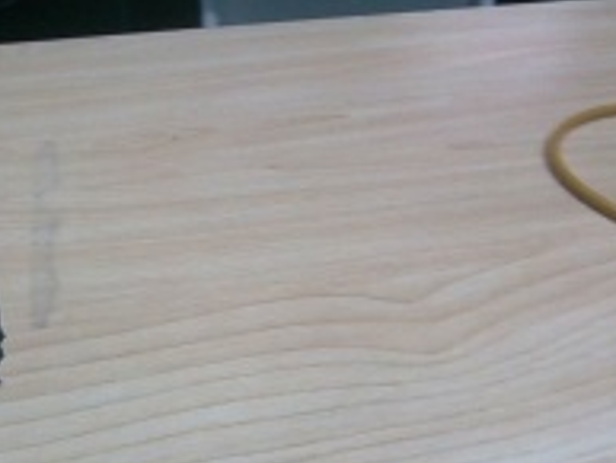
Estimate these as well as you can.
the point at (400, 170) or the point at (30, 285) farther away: point at (400, 170)
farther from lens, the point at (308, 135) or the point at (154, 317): point at (308, 135)
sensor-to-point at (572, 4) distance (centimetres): 59
